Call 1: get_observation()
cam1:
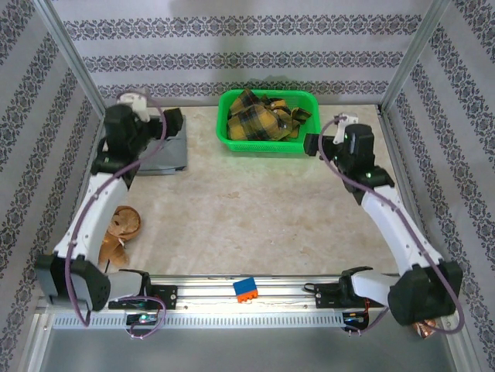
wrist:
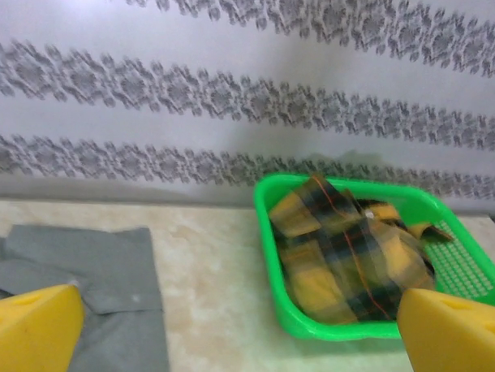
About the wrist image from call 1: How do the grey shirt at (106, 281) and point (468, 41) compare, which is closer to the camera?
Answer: grey shirt at (106, 281)
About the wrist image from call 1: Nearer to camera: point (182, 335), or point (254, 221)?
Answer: point (182, 335)
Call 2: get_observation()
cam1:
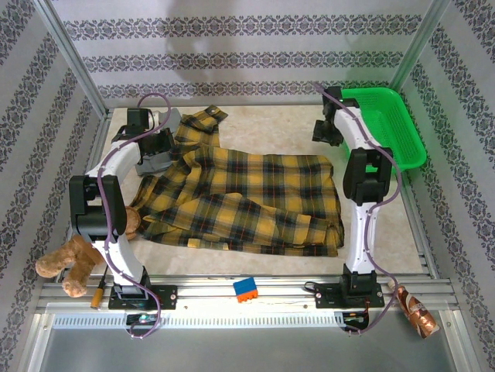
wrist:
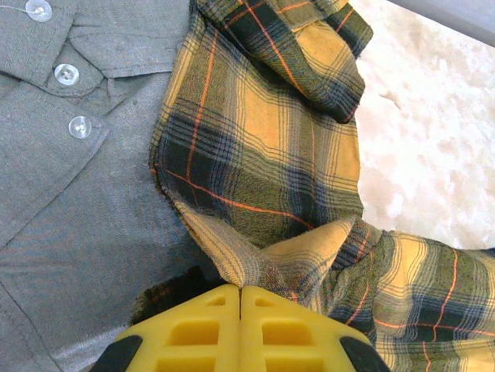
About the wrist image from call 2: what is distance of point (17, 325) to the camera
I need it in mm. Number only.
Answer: 138
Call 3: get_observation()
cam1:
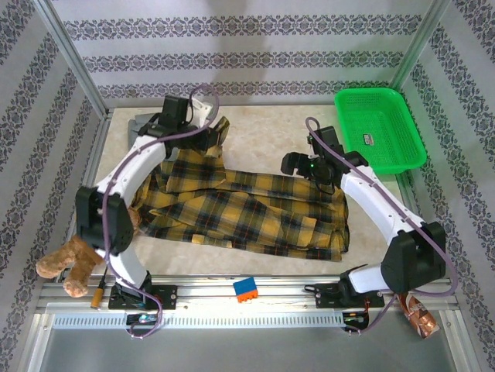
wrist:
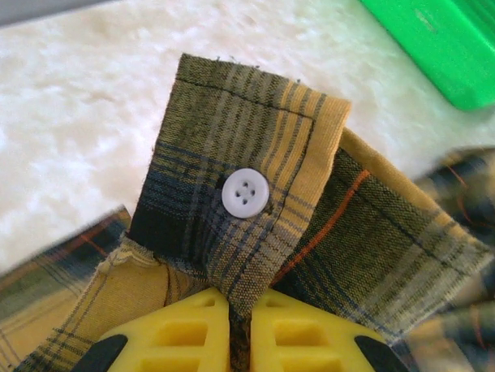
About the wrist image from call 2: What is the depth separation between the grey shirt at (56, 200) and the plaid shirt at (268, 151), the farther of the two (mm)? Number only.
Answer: 61
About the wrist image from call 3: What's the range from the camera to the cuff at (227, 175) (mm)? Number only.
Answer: 78
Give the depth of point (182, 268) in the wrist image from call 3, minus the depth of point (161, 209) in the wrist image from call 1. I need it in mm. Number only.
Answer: -455
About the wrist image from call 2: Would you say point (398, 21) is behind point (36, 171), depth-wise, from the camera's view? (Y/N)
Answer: Y
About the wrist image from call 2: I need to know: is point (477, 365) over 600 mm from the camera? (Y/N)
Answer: N
